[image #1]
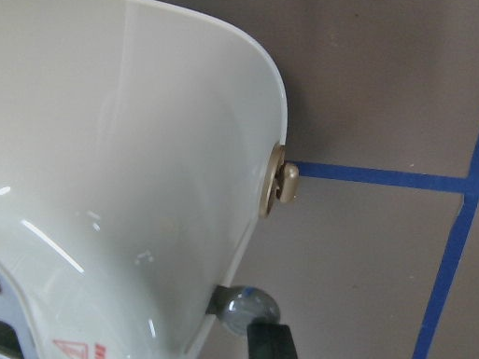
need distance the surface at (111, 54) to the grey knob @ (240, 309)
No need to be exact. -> Somewhere around 0.11 m.
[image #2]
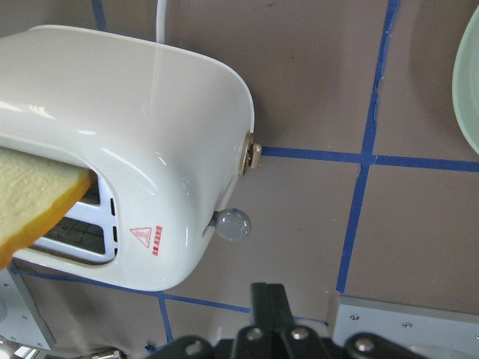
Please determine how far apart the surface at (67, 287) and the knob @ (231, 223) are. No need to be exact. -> Roughly 0.44 m.
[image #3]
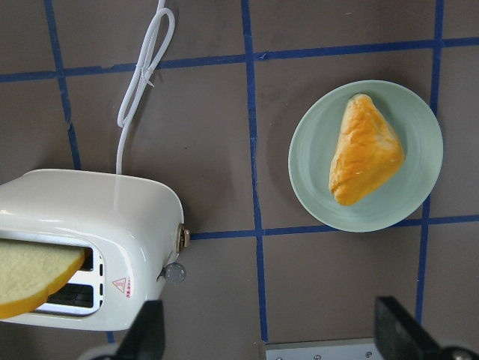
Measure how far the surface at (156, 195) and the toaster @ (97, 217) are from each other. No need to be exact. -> The distance is about 0.10 m.
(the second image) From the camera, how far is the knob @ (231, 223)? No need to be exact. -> Somewhere near 0.22 m.
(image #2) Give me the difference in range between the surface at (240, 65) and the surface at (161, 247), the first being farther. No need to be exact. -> 0.10 m farther.
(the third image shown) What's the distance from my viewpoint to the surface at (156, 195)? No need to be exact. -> It's roughly 0.43 m from the lens.
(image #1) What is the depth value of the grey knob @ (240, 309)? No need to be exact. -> Roughly 0.16 m from the viewpoint.
